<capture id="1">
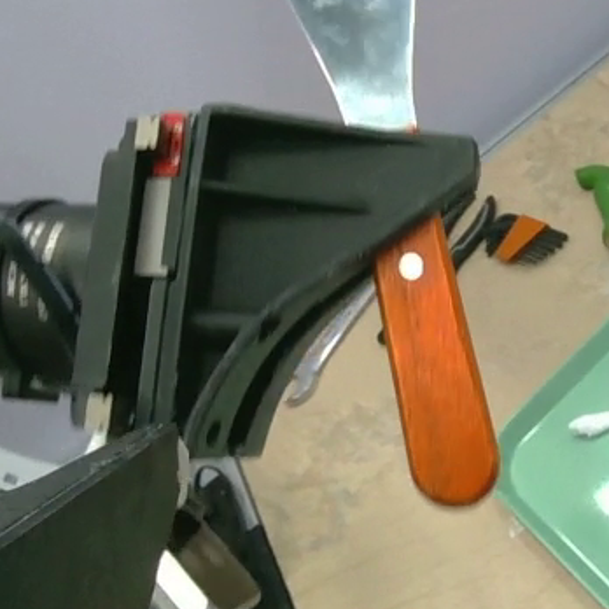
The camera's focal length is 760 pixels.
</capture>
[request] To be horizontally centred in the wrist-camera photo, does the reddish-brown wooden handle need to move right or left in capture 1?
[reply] left
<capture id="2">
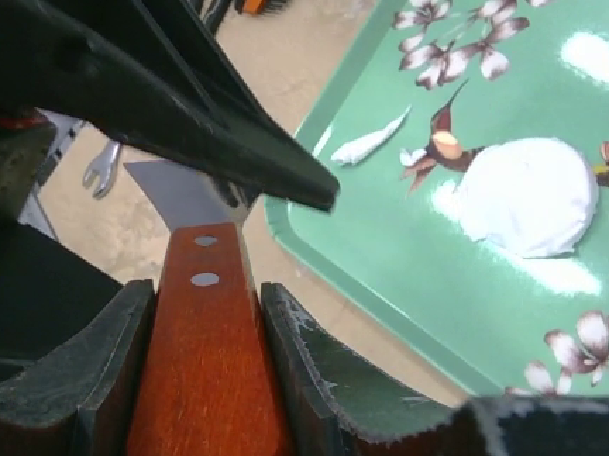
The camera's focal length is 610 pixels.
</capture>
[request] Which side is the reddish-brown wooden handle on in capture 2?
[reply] left
